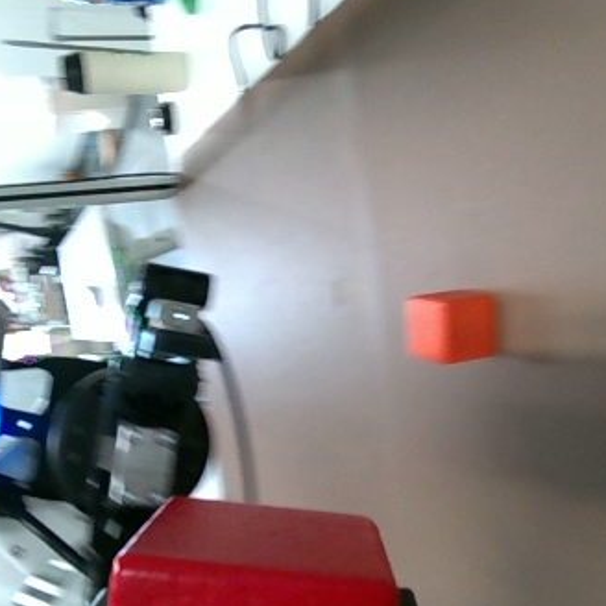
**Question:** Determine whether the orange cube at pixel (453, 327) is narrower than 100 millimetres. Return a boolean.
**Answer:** true

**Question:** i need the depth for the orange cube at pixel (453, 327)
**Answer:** It's about 539 millimetres away.

